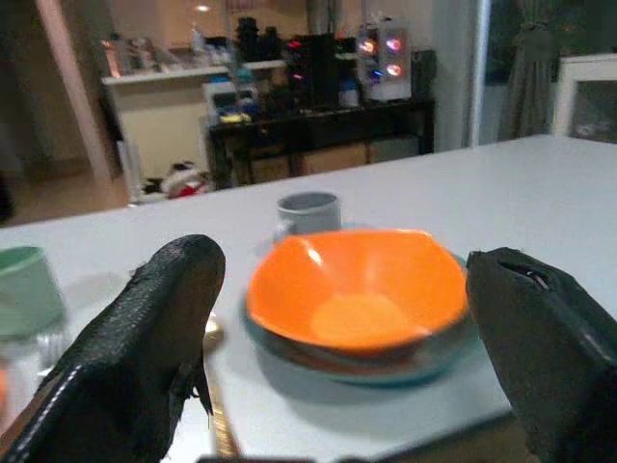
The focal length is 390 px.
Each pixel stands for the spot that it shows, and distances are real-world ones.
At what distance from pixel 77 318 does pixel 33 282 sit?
0.186ft

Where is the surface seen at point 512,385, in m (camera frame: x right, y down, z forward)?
(0.040, 0.031, 0.079)

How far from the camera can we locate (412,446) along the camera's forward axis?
0.801ft

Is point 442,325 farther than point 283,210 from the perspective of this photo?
No

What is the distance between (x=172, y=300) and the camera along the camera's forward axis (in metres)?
0.069

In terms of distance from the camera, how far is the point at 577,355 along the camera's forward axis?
6.2cm

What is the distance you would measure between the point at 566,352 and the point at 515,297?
1.5 cm

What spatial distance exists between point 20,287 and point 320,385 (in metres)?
0.311

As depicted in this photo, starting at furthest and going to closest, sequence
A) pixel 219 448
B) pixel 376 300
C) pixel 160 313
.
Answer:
pixel 376 300, pixel 219 448, pixel 160 313

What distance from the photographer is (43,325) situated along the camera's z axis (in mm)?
401

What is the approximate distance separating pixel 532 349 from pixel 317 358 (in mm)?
227

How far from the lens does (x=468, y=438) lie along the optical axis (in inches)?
9.74

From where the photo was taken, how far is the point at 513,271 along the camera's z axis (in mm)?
83

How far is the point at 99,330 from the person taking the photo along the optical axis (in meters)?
0.061

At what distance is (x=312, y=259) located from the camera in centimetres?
38.9

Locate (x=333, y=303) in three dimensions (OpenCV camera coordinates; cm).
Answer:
(1.9, 6.8, 36.8)

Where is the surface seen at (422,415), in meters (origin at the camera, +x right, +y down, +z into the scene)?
(0.074, 0.124, 0.262)

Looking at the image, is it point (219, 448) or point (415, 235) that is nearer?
point (219, 448)

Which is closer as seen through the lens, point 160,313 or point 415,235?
point 160,313

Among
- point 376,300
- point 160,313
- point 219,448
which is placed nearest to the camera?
point 160,313

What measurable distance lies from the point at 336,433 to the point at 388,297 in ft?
0.468

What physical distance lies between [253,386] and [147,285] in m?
0.250

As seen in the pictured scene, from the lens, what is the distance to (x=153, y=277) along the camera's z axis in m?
0.073
